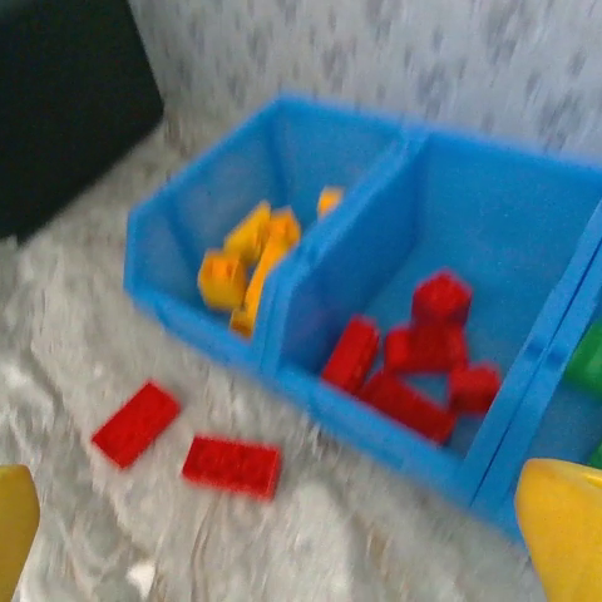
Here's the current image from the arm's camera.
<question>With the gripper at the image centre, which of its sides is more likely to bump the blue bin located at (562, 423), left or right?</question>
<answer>Right</answer>
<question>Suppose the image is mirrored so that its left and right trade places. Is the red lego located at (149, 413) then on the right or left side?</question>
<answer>Right</answer>
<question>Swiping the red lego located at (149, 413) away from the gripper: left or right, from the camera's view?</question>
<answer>Left</answer>
